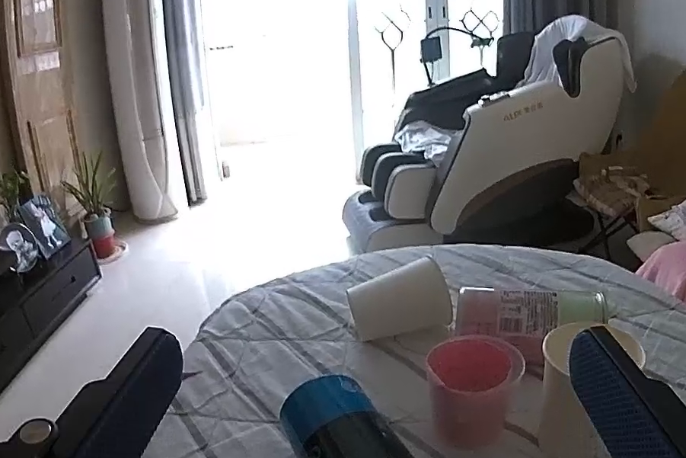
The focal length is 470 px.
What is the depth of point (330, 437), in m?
0.257
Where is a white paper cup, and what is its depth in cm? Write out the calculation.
Location: (410, 297)
Endpoints: (351, 312), (448, 288)
Span in the image = √((448 - 351)² + (312 - 288)²) = 100 px
Actual span ≈ 9.0 cm
Depth = focal length × actual span / span in the image = 470 × 9.0 / 100 = 42.3 cm
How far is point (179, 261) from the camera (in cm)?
207.7
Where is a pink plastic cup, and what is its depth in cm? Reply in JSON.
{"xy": [473, 376], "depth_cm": 33.3}
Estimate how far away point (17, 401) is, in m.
1.115
